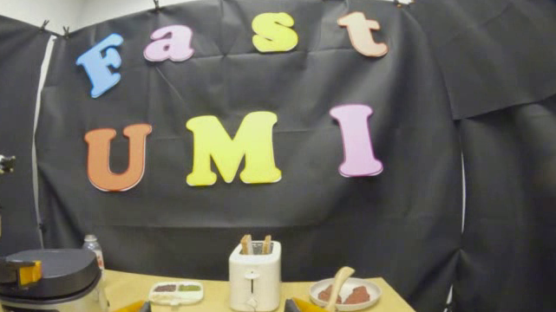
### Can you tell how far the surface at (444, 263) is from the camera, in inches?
Maybe 36.7 inches.

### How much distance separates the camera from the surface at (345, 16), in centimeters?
The camera is 118.0 centimeters from the surface at (345, 16).

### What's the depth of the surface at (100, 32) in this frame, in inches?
43.5 inches from the camera.

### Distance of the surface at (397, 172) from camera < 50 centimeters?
No.

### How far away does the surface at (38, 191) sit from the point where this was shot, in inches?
Somewhere near 34.7 inches.

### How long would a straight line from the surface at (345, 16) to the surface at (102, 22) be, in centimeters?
Roughly 123.1 centimeters.

